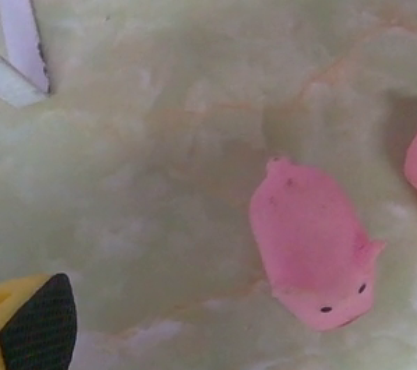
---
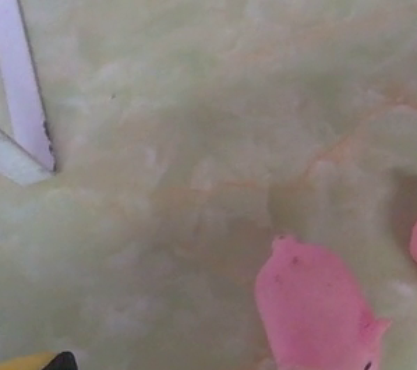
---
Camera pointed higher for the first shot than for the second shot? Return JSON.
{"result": "no"}
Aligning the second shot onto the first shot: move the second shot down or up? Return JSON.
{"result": "up"}
